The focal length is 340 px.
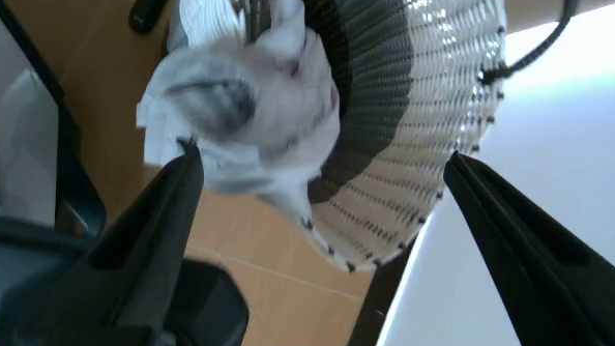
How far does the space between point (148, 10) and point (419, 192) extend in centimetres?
51.4

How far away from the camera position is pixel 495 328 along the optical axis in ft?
2.15

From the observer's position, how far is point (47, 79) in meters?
0.38

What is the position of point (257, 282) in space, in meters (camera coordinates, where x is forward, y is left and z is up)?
(0.716, 0.108, -0.236)

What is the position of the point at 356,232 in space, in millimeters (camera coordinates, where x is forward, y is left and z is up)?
(405, -59, -72)

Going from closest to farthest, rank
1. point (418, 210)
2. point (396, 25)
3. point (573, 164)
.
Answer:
1. point (418, 210)
2. point (396, 25)
3. point (573, 164)

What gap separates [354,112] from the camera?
583 mm

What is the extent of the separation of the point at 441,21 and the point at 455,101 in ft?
0.34

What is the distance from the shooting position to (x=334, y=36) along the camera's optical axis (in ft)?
1.95

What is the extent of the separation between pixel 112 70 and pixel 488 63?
565mm

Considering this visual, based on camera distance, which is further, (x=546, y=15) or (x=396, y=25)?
(x=546, y=15)

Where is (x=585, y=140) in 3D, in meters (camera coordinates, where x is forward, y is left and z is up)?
(0.638, -0.528, 0.062)

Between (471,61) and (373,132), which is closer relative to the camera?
(471,61)

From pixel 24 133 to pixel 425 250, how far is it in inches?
32.11

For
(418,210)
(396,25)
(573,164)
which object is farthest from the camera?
(573,164)

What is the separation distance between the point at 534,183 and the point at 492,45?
0.45m

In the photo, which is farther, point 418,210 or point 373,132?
point 373,132

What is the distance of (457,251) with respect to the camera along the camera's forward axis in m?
0.78

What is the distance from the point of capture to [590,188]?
1.995 feet

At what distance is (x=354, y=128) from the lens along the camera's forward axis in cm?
57.2

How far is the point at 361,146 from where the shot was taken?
21.10 inches

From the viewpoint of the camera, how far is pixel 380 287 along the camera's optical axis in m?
0.85

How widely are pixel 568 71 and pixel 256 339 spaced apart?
2.894ft
